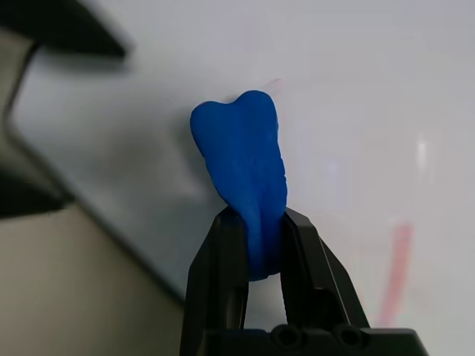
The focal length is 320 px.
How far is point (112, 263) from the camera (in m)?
0.167
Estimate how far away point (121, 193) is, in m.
0.163
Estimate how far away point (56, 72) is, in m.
0.162
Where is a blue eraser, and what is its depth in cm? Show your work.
Location: (235, 134)
Opposite edges: (229, 103), (272, 273)
Span in the image = sqrt((272 - 229)**2 + (273 - 103)**2) = 175 px
Actual span ~ 6.5 cm
Depth = focal length * actual span / span in the image = 320 * 6.5 / 175 = 11.9 cm
